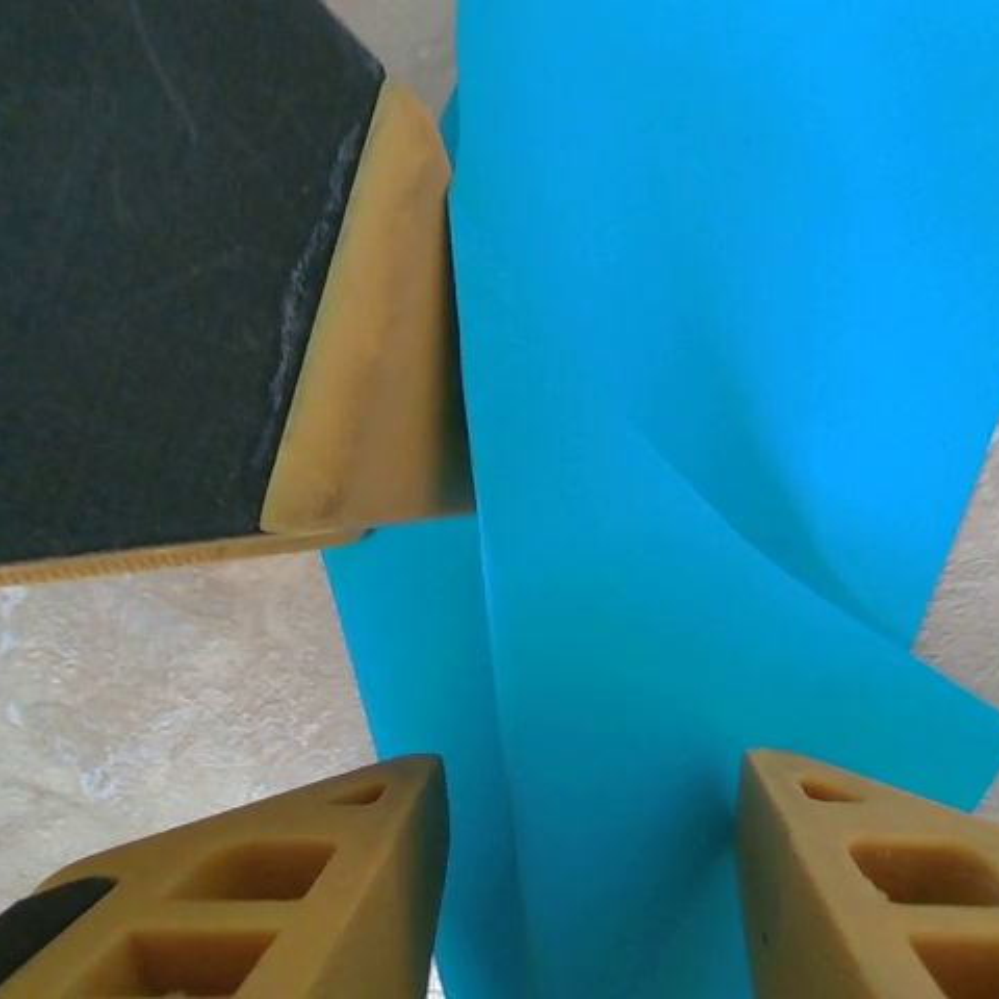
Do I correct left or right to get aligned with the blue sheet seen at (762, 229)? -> right
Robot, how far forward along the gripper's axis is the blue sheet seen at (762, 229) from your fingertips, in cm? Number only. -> 5.0
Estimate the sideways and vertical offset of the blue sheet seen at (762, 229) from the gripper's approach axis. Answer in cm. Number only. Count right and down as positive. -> (2.3, -5.4)
